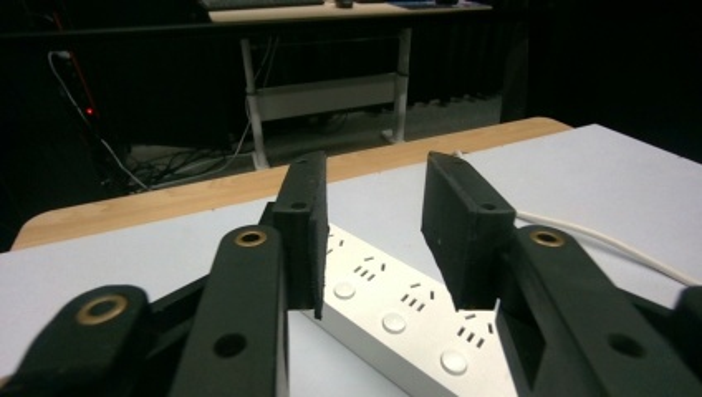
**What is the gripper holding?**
The gripper is open and doesn't appear to be holding anything.

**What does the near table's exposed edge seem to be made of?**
Light-coloured wood

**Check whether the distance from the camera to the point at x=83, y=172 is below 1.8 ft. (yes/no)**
no

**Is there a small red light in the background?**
Yes, a small red light glows in the dark area on the left.

